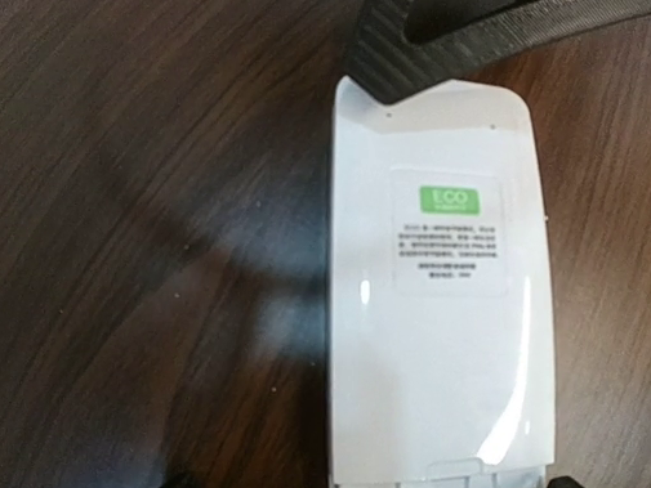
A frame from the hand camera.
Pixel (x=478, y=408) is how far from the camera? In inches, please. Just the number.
3.4
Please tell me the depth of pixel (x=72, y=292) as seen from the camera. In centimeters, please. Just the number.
10.6
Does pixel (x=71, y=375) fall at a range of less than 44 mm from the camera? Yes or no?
no
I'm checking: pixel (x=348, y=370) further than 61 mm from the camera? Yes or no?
yes
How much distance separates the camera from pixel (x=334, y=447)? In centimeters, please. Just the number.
8.4
